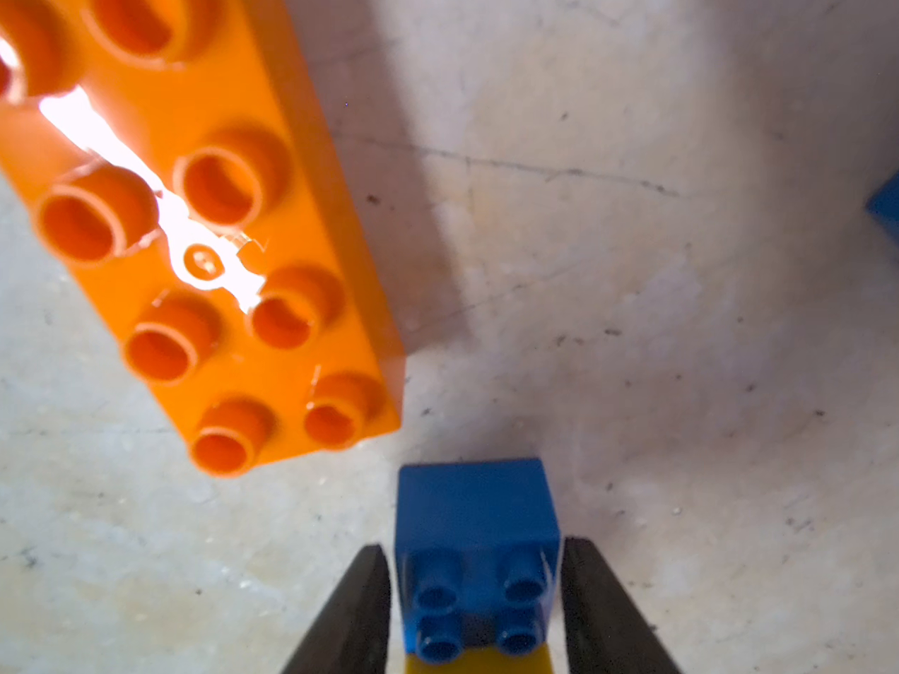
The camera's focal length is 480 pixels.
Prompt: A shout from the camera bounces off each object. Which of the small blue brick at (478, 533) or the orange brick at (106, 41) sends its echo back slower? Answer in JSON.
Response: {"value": "the small blue brick"}

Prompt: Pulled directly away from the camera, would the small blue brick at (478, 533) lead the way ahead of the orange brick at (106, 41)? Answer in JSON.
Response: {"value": "yes"}

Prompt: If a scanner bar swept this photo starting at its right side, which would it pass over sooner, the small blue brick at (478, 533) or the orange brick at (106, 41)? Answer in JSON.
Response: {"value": "the small blue brick"}

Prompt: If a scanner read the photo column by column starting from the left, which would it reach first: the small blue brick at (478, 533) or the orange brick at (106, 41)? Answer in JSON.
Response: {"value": "the orange brick"}

